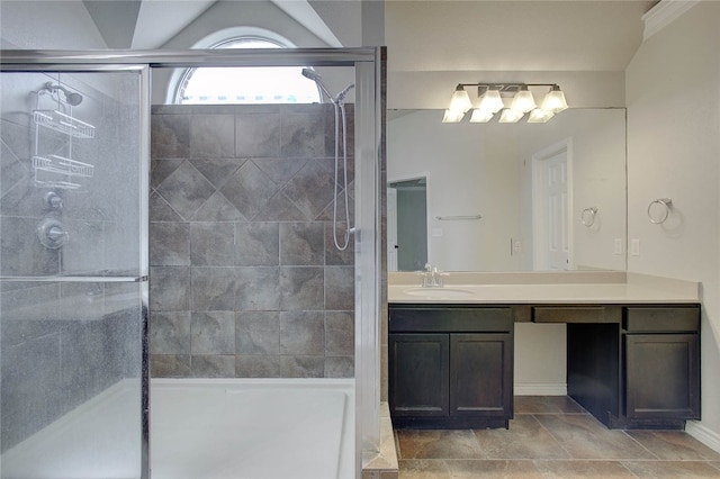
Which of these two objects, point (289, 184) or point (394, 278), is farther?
point (394, 278)

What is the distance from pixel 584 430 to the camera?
90.8 inches

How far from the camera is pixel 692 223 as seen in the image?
2197 millimetres

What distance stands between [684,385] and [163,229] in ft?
10.2

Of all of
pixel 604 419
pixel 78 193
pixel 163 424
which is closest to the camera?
pixel 78 193

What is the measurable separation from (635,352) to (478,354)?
2.85 feet

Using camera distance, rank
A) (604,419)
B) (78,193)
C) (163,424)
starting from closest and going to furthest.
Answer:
1. (78,193)
2. (163,424)
3. (604,419)

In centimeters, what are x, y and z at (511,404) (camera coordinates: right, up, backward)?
(88, -96, -225)

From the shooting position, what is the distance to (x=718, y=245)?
6.75 ft

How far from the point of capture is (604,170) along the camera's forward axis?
8.88ft

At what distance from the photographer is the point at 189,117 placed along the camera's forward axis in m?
2.26

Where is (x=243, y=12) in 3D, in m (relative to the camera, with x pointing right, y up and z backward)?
(-0.78, 1.51, -2.58)

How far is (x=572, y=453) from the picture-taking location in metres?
2.07

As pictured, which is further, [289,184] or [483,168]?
[483,168]

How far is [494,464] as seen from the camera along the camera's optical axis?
1.98 m

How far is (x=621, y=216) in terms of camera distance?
8.83 feet

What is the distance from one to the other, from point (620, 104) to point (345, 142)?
6.49 feet

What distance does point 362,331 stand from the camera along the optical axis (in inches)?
60.1

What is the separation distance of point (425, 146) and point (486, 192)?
1.76ft

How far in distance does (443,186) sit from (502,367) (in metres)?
1.23

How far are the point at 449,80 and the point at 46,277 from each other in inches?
100

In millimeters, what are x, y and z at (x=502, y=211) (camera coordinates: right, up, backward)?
(999, 193, -2715)

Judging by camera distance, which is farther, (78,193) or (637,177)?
(637,177)
